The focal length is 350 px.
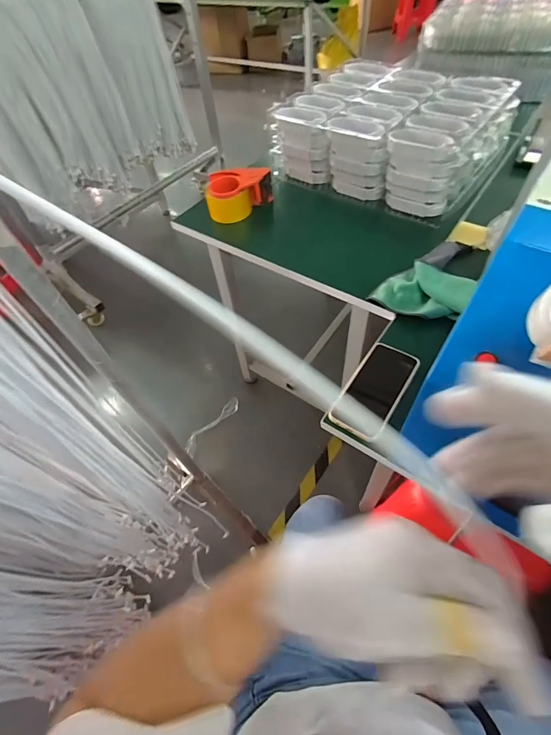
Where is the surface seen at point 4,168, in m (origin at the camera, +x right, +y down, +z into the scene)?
(-0.936, -0.687, 1.218)

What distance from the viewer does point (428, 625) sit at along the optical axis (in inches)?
6.39

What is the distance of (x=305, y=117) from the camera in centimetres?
84.1

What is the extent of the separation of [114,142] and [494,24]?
1389 mm

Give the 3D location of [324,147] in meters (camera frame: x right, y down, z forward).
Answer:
(0.117, -0.524, 0.841)

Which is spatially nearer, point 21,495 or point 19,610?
point 21,495

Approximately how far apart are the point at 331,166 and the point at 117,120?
1114 mm

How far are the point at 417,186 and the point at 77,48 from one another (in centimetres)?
136.6

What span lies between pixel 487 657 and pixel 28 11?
183.1 cm

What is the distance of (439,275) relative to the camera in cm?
63.3

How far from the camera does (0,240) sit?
0.346m

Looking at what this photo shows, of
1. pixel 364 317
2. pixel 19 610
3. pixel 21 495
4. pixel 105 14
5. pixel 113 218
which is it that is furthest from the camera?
pixel 113 218

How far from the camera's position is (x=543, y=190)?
1.138 ft

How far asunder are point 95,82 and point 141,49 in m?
0.253

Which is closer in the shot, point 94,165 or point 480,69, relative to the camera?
point 480,69

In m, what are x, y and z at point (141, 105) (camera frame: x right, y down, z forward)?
(-0.570, -1.120, 1.506)

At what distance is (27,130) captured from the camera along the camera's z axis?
4.067 feet

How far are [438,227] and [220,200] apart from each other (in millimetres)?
509

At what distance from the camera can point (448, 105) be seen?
0.796m

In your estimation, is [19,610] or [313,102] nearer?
[19,610]

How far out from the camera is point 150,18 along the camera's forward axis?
4.550 feet

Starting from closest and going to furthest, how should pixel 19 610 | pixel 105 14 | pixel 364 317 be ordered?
1. pixel 19 610
2. pixel 364 317
3. pixel 105 14

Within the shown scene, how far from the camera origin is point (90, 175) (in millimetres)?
1451
